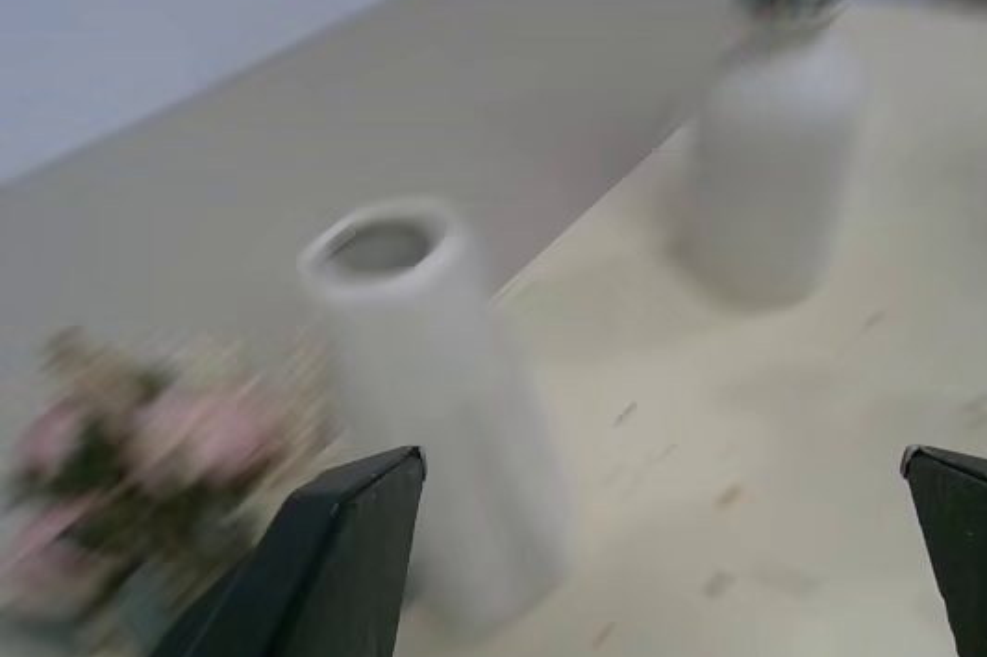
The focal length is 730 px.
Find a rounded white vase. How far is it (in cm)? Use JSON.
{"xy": [780, 117], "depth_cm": 31.2}
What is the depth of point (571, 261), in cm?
42.1
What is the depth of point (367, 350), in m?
0.199
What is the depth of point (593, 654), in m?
0.261
